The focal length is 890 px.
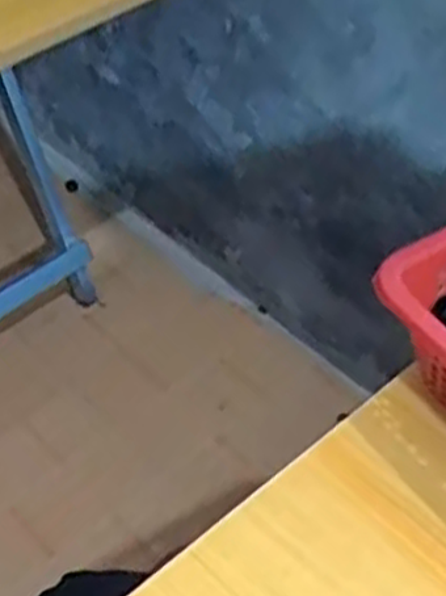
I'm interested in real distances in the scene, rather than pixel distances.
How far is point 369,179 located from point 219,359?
30.7 cm

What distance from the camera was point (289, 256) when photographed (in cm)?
111.9

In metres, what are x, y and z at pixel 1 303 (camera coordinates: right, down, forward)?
(-0.270, 0.007, 1.066)

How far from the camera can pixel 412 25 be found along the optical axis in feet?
2.781

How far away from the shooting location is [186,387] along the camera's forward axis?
3.641 feet

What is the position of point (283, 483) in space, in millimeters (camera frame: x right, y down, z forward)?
(29, 90, 429)

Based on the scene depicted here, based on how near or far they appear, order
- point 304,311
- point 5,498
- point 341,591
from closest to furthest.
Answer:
1. point 341,591
2. point 5,498
3. point 304,311

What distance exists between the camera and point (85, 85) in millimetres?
1215

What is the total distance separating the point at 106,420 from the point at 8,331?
189 mm

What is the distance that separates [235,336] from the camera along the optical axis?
1158 millimetres

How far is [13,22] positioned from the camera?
0.708m

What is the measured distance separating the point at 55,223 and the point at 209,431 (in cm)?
33.0

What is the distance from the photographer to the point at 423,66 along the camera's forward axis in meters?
0.859

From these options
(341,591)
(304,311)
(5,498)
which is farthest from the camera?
(304,311)

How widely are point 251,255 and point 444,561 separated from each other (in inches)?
30.94

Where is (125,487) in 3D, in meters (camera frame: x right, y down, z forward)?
(-0.111, 0.216, 0.991)

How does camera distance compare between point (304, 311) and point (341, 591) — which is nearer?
point (341, 591)

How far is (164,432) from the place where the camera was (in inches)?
41.42

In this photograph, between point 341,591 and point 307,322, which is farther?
point 307,322

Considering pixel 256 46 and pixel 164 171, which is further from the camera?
pixel 164 171

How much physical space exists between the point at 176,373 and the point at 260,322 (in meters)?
0.135

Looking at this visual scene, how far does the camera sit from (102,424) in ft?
3.485

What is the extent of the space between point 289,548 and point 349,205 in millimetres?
644
